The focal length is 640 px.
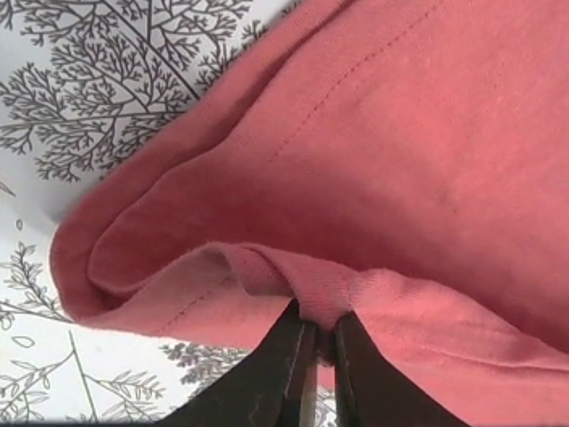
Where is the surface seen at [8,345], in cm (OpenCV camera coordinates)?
(-8.3, 4.0, 19.5)

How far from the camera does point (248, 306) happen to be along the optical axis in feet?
0.574

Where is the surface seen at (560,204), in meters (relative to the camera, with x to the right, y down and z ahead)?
(0.100, -0.003, 0.223)

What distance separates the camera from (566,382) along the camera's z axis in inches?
11.58

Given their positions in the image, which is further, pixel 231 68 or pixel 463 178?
pixel 463 178

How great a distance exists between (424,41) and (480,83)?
0.025m

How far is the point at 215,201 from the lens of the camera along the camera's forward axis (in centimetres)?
17.2

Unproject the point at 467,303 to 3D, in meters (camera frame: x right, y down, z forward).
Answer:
(0.061, 0.030, 0.205)

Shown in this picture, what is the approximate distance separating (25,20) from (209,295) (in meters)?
0.077

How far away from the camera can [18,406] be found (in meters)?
0.217

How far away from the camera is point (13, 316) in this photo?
0.615 feet

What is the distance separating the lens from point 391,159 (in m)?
0.182

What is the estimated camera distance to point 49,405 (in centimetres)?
22.1

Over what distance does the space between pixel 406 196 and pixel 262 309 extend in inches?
2.27

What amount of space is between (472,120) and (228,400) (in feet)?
0.407

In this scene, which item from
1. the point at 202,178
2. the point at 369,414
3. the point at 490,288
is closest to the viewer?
the point at 369,414

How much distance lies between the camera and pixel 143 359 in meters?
0.219

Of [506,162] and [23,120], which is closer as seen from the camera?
[23,120]

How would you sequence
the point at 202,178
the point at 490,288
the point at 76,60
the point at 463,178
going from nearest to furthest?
the point at 76,60 < the point at 202,178 < the point at 463,178 < the point at 490,288

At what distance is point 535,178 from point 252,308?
105mm

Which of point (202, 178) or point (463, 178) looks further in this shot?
point (463, 178)

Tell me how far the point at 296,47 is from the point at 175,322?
79mm

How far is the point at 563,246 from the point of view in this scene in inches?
9.56
